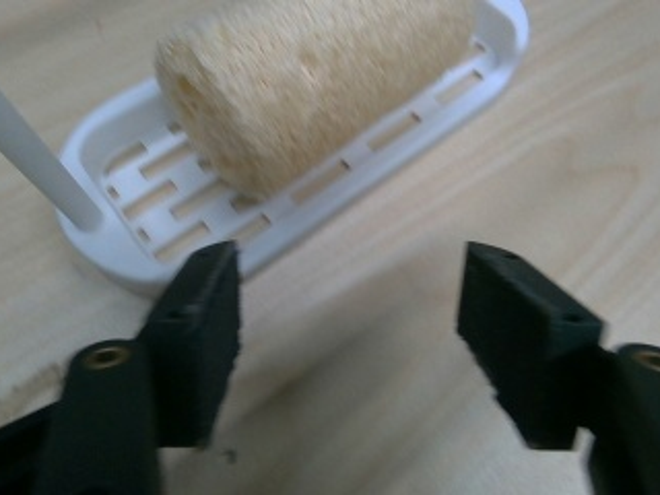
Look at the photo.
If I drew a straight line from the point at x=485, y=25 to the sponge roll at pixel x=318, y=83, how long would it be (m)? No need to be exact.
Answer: 0.09
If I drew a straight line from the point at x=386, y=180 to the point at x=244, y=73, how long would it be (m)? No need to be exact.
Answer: 0.06
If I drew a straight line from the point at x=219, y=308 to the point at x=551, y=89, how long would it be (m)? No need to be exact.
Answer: 0.15
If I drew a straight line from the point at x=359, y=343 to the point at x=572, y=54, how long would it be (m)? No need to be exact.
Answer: 0.14
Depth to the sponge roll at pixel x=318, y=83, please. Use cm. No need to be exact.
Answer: 11
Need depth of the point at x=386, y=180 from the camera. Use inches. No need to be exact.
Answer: 6
